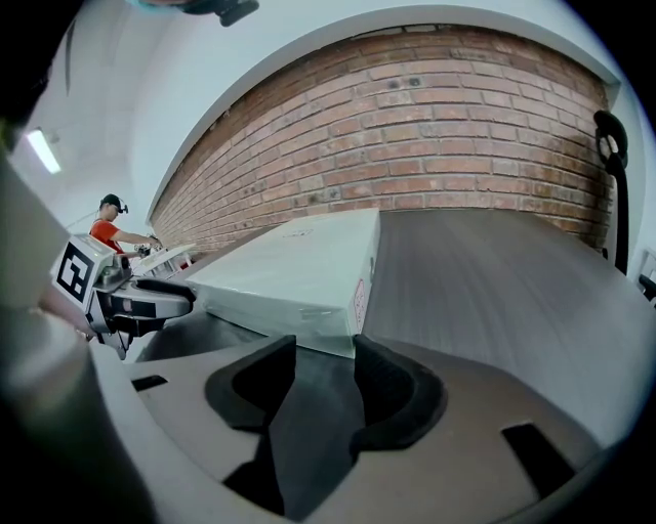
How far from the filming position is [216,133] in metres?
0.64

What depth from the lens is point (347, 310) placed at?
0.09 m

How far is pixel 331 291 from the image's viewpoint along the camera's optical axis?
10.4 centimetres

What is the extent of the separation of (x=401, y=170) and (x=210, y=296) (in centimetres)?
59.4

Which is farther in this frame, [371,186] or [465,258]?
[371,186]

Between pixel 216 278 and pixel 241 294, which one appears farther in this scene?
pixel 216 278

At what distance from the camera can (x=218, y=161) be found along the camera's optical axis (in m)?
0.73

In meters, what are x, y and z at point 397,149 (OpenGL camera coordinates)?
(0.234, 0.363, -0.424)

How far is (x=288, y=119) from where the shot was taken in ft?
1.62

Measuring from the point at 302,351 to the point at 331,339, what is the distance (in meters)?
0.04

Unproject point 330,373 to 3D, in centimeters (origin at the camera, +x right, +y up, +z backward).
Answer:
(0.3, -9.3, -11.0)

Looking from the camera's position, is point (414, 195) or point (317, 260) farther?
point (414, 195)

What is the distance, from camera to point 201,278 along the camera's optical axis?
145mm

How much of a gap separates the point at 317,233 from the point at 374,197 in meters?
0.43

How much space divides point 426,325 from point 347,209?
21.12 inches

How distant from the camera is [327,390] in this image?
97 millimetres

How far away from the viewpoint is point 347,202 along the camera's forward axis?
580mm

